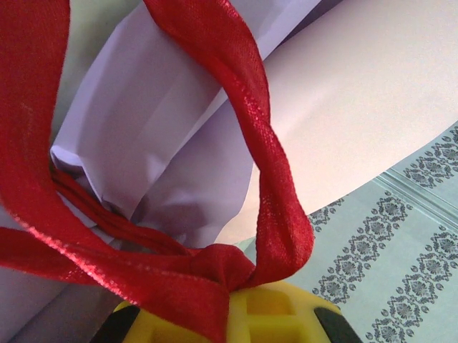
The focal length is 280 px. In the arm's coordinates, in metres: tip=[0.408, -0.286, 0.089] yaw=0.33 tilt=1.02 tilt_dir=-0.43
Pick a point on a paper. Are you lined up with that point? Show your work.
Paper: pixel (164, 128)
Where the gripper would land if lowered vertically: (162, 219)
Gap right in the image ≈ 0.018 m
Gap up in the image ≈ 0.028 m
Image right, in the arm's axes = (cos(yaw), sin(yaw)) = (cos(0.33), sin(0.33)) = (0.946, 0.324)
Image up, in the arm's axes = (-sin(yaw), cos(yaw)) = (-0.324, 0.946)
Move = gap right × image right + gap up × image up = 0.018 × (0.946, 0.324) + 0.028 × (-0.324, 0.946) = (0.008, 0.032) m
Goal = tip + move = (0.408, -0.286) + (0.008, 0.032) = (0.416, -0.254) m
Distance to move = √(0.008² + 0.032²) = 0.033 m
Lined up (within 0.02 m)? 0.033 ≥ 0.02, so no
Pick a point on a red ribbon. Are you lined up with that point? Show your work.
Red ribbon: pixel (215, 275)
Where the gripper would land if lowered vertically: (162, 219)
Gap right in the image ≈ -0.004 m
Gap up in the image ≈ 0.022 m, after correcting for the viewing angle (in raw pixels, the point is below the landing spot)
Image right, in the arm's axes = (cos(yaw), sin(yaw)) = (cos(0.33), sin(0.33)) = (0.946, 0.324)
Image up, in the arm's axes = (-sin(yaw), cos(yaw)) = (-0.324, 0.946)
Move = gap right × image right + gap up × image up = -0.004 × (0.946, 0.324) + 0.022 × (-0.324, 0.946) = (-0.011, 0.020) m
Goal = tip + move = (0.408, -0.286) + (-0.011, 0.020) = (0.397, -0.266) m
Distance to move = √((-0.011)² + 0.020²) = 0.023 m
Lined up (within 0.02 m)? 0.023 ≥ 0.02, so no
